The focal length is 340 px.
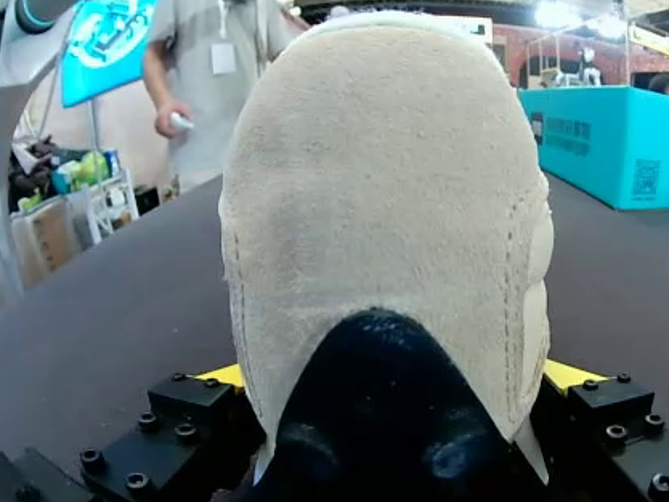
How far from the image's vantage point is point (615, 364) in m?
0.106

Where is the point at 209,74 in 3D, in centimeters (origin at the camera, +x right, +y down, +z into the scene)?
(-38.0, -48.8, 82.6)

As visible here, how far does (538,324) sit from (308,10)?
25.109ft

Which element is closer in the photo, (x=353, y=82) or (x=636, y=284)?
(x=353, y=82)

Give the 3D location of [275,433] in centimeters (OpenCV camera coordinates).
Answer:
(-1.5, 4.1, 6.8)

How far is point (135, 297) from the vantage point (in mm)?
231

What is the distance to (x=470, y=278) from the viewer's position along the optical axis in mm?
52

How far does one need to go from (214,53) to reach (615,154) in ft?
3.187

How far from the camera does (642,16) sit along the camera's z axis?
9.014 feet

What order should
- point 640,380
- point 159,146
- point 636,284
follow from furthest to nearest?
point 159,146 > point 636,284 > point 640,380

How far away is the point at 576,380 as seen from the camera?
7.1 cm

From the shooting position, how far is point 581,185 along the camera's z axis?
0.346 meters

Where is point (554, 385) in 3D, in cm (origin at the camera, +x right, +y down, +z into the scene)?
(5.7, 3.7, 7.1)

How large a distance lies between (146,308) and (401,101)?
0.756ft

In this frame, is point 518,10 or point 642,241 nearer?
point 642,241

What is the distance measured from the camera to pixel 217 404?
0.071 metres

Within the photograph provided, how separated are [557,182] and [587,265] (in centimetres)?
27.2

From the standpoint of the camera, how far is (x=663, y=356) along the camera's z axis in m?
0.097

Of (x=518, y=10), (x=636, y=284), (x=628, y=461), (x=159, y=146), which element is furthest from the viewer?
(x=518, y=10)

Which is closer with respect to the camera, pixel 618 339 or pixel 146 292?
pixel 618 339

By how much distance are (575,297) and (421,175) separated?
0.558 ft

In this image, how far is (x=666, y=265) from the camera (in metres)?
0.161
